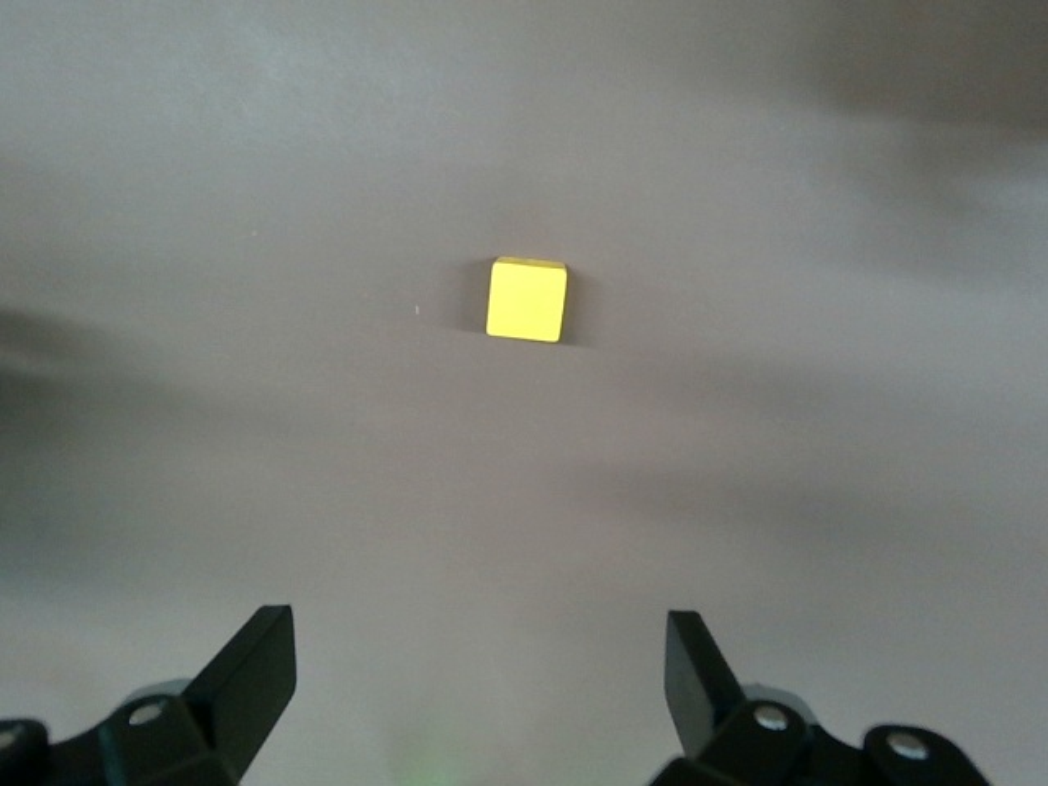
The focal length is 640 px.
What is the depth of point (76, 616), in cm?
57.4
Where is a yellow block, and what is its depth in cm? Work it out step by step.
Position in the image: (526, 303)
Edges: (523, 337), (531, 259)
Apparent size = sqrt((531 - 523)**2 + (337 - 259)**2) = 78 px
Physical size ~ 5.2 cm
Depth = focal length * physical size / apparent size = 640 * 5.2 / 78 = 42.7 cm
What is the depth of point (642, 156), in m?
0.441
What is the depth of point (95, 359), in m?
0.501
